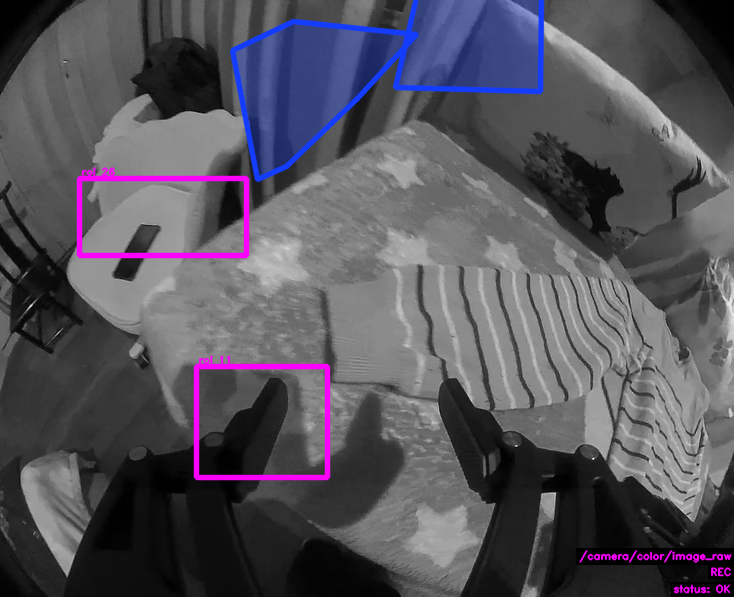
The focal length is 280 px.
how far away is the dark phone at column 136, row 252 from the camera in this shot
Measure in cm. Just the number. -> 52.1
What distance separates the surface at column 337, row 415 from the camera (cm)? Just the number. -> 16.9
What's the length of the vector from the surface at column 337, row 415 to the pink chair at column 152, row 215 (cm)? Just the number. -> 75.8
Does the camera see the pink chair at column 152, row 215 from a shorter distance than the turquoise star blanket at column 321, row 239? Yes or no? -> No.
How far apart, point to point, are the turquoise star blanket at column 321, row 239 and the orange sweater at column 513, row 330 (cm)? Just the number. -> 18.2
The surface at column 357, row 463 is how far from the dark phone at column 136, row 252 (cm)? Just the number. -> 70.2
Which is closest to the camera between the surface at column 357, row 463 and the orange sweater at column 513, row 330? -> surface at column 357, row 463
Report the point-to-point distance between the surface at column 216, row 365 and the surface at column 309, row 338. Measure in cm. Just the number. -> 6.9
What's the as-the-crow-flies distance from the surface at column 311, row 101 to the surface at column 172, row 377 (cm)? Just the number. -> 68.8
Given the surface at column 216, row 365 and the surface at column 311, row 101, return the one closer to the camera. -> surface at column 216, row 365
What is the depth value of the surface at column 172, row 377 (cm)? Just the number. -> 16.9
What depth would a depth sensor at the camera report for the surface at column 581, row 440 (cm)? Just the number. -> 18.3
